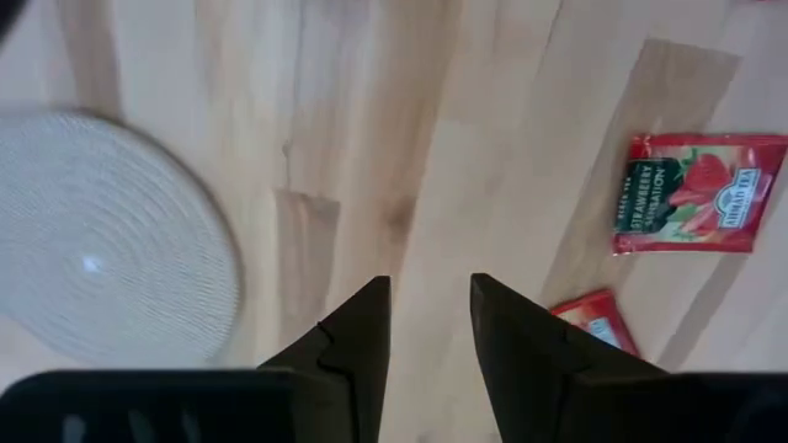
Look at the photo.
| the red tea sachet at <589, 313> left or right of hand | right |
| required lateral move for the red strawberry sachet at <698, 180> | right |
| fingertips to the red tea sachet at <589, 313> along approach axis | 12.2 centimetres |
